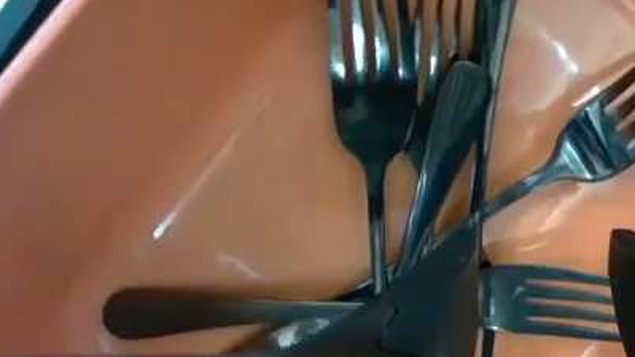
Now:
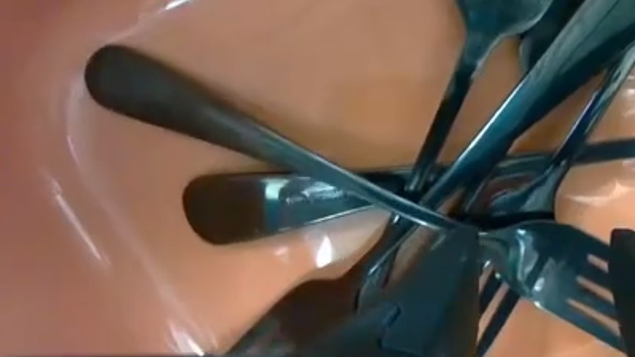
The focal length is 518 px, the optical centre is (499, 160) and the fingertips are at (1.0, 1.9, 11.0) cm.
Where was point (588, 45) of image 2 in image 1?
[451, 137]
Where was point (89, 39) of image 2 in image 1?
[100, 291]
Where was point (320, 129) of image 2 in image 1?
[299, 282]
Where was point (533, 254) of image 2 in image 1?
[486, 298]
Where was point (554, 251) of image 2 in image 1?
[498, 286]
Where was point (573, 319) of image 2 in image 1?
[540, 330]
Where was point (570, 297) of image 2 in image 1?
[530, 315]
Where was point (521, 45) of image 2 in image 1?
[407, 155]
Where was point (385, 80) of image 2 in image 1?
[324, 224]
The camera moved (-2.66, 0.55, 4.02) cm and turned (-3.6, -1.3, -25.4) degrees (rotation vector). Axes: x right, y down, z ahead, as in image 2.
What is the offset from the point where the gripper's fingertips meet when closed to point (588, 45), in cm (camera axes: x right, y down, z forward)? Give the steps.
In image 1: (451, 137)
Lens distortion: small
Corrected for the turn = (451, 137) rotated by (3.6, 1.3, 25.4) degrees = (484, 89)
Disparity in x = 484 − 588 = -104 px
Pixels from centre = 484 − 499 = -15 px
Depth = (focal length × move right − pixels from centre × move ahead) / disparity = (518 × (-2.66) − (-15) × 4.02) / (-104) = (-1377.88 − (-60.3)) / (-104) = -1317.58 / (-104) = 12.7 cm
Right of the camera = (x − centre x) × depth / focal length = (588 − 499) × 12.7 / 518 = 2.2 cm
Down from the camera = (y − centre y) × depth / focal length = (45 − 160) × 12.7 / 518 = -2.8 cm
Offset = (right, down, depth) − fingertips = (2.2, -2.8, 12.7) − (1.0, 1.9, 11.0) = (1.2, -4.7, 1.7) cm
Would closing now pinch that exact spot? no
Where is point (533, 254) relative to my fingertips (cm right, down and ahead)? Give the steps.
In image 1: (486, 298)
Lens distortion: small
Corrected for the turn = (486, 298) rotated by (3.6, 1.3, 25.4) degrees = (447, 249)
Disparity in x = 447 − 533 = -86 px
Pixels from centre = 447 − 499 = -52 px
Depth = (focal length × move right − pixels from centre × move ahead) / disparity = (518 × (-2.66) − (-52) × 4.02) / (-86) = (-1377.88 − (-209.04)) / (-86) = -1168.84 / (-86) = 13.6 cm
Right of the camera = (x − centre x) × depth / focal length = (533 − 499) × 13.6 / 518 = 0.9 cm
Down from the camera = (y − centre y) × depth / focal length = (254 − 160) × 13.6 / 518 = 2.5 cm
Offset = (right, down, depth) − fingertips = (0.9, 2.5, 13.6) − (1.0, 1.9, 11.0) = (-0.1, 0.6, 2.6) cm
Would closing now pinch that exact spot? no
